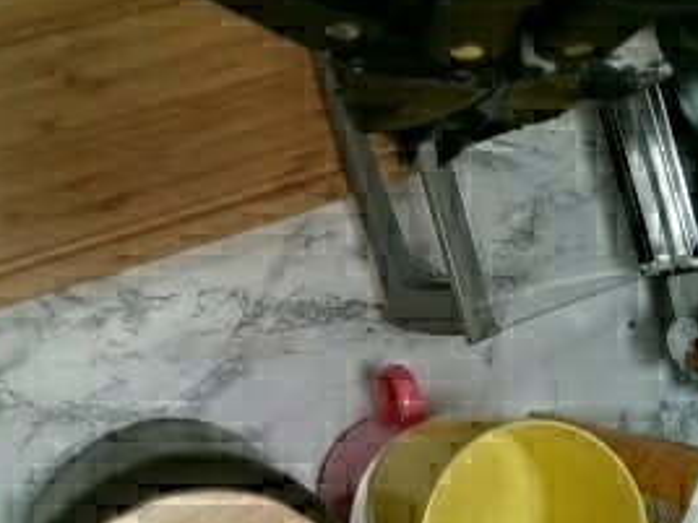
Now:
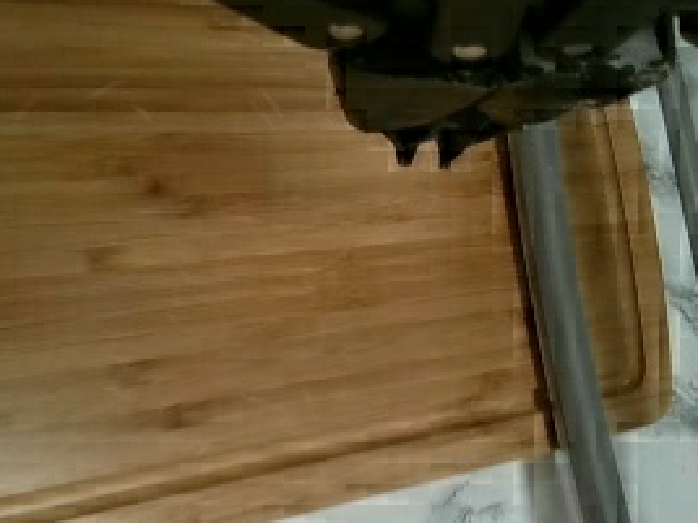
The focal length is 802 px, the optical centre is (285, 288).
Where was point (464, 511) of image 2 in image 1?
[308, 238]
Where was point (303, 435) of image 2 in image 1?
[185, 204]
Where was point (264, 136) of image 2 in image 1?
[136, 34]
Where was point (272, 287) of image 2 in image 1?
[154, 124]
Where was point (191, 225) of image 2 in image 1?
[100, 97]
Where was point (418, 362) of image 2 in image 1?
[254, 153]
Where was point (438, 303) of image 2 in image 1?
[264, 115]
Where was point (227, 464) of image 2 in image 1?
[143, 225]
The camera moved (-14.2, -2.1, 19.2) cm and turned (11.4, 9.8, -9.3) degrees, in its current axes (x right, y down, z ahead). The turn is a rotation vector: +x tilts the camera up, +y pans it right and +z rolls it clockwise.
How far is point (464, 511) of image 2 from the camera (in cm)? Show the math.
Same point in image 1: (308, 238)
Lens distortion: small
With the camera's turn undone = (308, 238) rotated by (-11.4, -9.8, 9.3) degrees = (165, 391)
Shift in x = 165 − 464 = -299 px
Pixels from centre = 165 − 285 = -120 px
Depth = (focal length × move right − pixels from centre × move ahead) / shift = (802 × (-14.2) − (-120) × 19.2) / (-299) = (-11388.4 − (-2304)) / (-299) = -9084.4 / (-299) = 30.4 cm
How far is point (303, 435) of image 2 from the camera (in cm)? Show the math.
Same point in image 1: (185, 204)
Lens distortion: small
With the camera's turn undone = (185, 204) rotated by (-11.4, -9.8, 9.3) degrees = (44, 337)
Shift in x = 44 − 303 = -259 px
Pixels from centre = 44 − 285 = -241 px
Depth = (focal length × move right − pixels from centre × move ahead) / shift = (802 × (-14.2) − (-241) × 19.2) / (-259) = (-11388.4 − (-4627.2)) / (-259) = -6761.2 / (-259) = 26.1 cm
